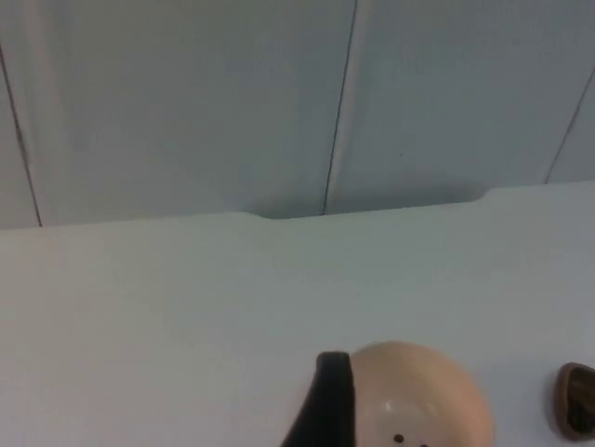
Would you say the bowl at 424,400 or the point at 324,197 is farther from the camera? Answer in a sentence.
In terms of distance to the camera, between the bowl at 424,400 and the point at 324,197 the larger belongs to the point at 324,197.

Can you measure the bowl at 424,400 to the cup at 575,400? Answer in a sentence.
As the crow flies, the bowl at 424,400 to the cup at 575,400 is 16.9 cm.

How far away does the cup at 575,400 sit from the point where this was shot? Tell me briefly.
The cup at 575,400 sits 60.9 cm from the camera.

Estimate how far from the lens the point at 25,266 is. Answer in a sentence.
Relative to the camera, the point at 25,266 sits at a depth of 69.8 cm.

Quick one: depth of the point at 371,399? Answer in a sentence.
Along the camera's viewing axis, the point at 371,399 is 57.6 cm out.

